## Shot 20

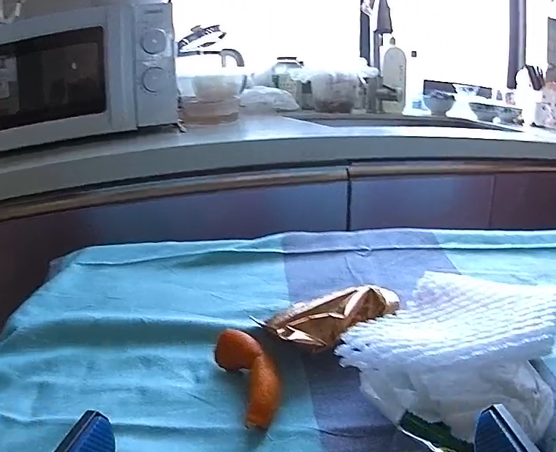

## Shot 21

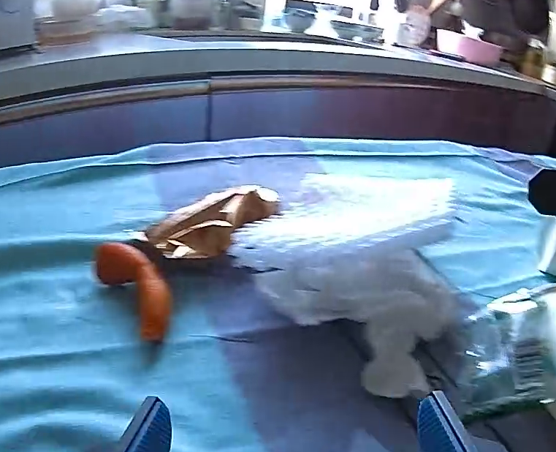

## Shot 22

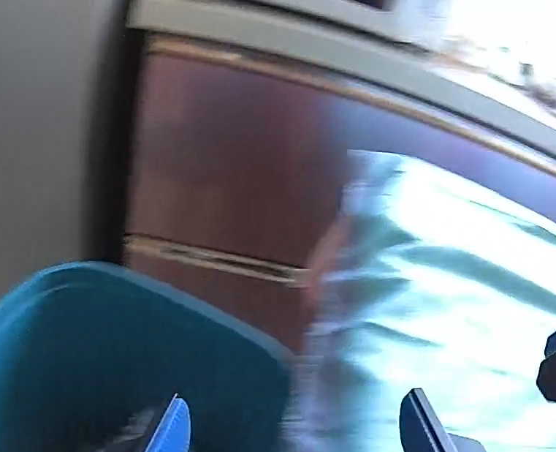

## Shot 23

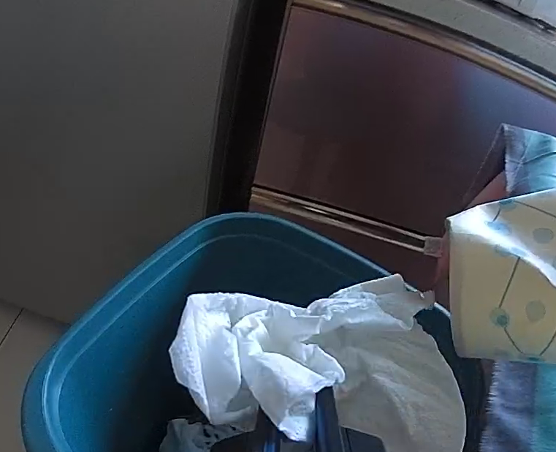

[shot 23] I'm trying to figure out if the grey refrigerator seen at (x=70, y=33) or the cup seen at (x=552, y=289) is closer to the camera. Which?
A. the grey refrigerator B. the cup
B
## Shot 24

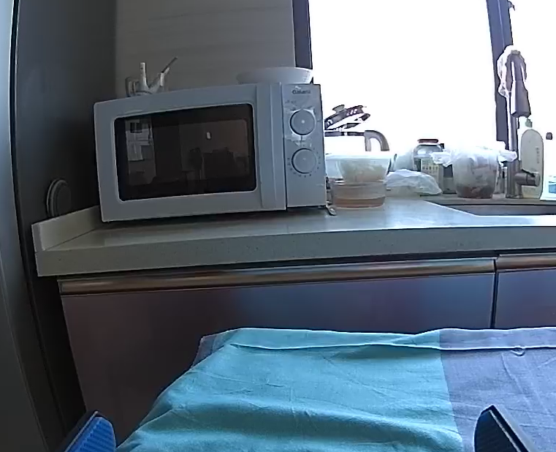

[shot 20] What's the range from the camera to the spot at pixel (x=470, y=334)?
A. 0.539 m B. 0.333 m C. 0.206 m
C
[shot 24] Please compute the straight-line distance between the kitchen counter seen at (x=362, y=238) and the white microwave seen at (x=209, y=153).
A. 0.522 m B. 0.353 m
B
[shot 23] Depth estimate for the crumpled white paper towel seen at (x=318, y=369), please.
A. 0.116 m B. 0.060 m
A
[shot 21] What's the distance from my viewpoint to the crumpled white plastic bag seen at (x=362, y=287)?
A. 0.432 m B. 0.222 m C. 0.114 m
B
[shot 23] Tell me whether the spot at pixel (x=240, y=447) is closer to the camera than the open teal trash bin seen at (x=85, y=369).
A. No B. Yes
B
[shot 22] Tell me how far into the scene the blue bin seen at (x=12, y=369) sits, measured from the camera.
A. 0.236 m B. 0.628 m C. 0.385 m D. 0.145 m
A
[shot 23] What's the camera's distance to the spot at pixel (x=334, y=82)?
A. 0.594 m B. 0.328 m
A
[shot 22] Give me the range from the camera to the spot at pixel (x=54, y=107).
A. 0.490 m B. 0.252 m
A
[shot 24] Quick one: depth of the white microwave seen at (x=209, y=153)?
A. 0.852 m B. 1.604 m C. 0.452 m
A
